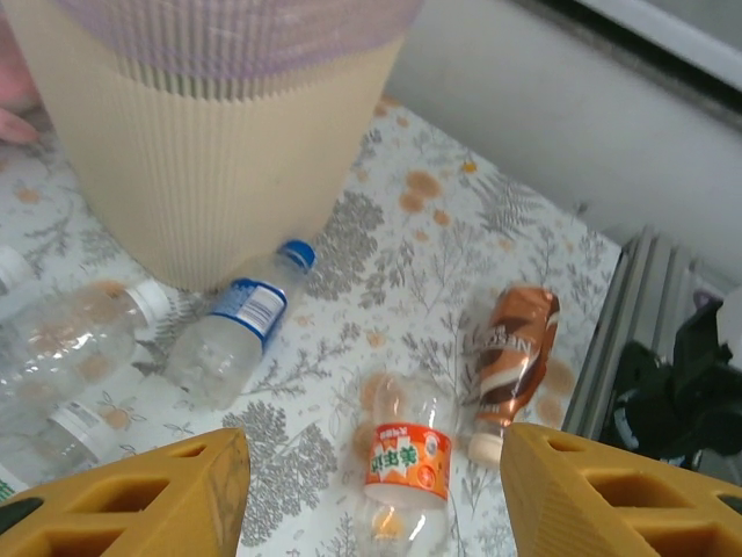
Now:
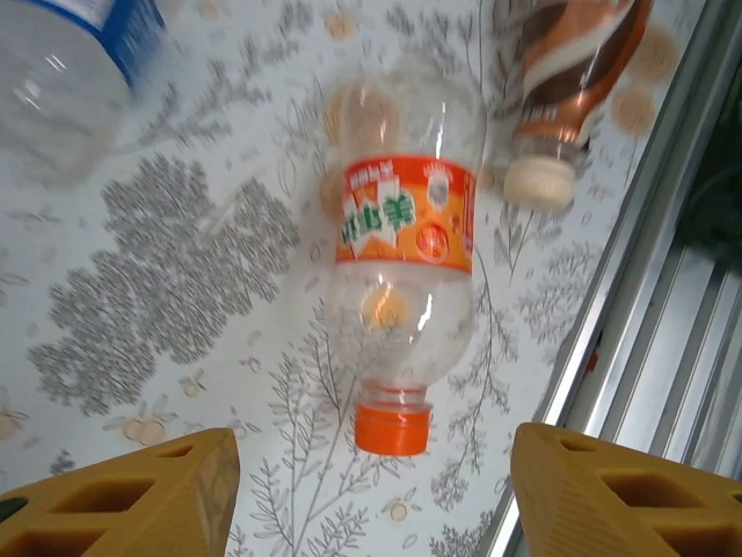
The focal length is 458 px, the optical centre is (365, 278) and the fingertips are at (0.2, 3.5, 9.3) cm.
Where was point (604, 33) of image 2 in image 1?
[523, 368]
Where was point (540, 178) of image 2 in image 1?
[491, 447]
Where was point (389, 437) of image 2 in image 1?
out of view
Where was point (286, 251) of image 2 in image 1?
[328, 474]
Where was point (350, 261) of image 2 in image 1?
[377, 483]
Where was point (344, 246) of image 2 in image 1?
[373, 473]
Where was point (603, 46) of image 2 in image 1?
[523, 376]
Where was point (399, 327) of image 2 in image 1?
[396, 541]
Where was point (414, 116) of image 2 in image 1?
[415, 399]
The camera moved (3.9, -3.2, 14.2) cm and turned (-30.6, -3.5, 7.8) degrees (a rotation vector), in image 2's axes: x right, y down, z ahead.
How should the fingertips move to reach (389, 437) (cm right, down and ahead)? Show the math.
Match in image 1: out of view, so can't triangulate
Estimated depth ≈ 17.4 cm
Right of the camera = (x - centre x) × depth / focal length = (389 - 365) × 17.4 / 458 = 0.9 cm
Down from the camera = (y - centre y) × depth / focal length = (437 - 278) × 17.4 / 458 = 6.0 cm
From the fingertips = (right, down, depth) - fingertips = (0.9, 6.0, 17.4) - (0.2, 3.5, 9.3) = (0.7, 2.5, 8.1) cm
If I closed now, would that point be between the fingertips? no
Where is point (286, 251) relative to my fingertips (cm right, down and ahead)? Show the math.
Match in image 1: (328, 474)
Lens distortion: small
With the camera's turn undone = (328, 474) rotated by (30.6, 3.5, -7.8) degrees = (367, 220)
Shift in x = 367 - 286 = 81 px
Pixels from centre = 367 - 365 = 2 px
Depth = (focal length × move right - pixels from centre × move ahead) / shift = (458 × 3.9 - 2 × 14.2) / 81 = (1786.2 - 28.4) / 81 = 1757.8 / 81 = 21.7 cm
Right of the camera = (x - centre x) × depth / focal length = (286 - 365) × 21.7 / 458 = -3.7 cm
Down from the camera = (y - centre y) × depth / focal length = (251 - 278) × 21.7 / 458 = -1.3 cm
From the fingertips = (right, down, depth) - fingertips = (-3.7, -1.3, 21.7) - (0.2, 3.5, 9.3) = (-3.9, -4.8, 12.4) cm
If I closed now, would that point be between the fingertips? no
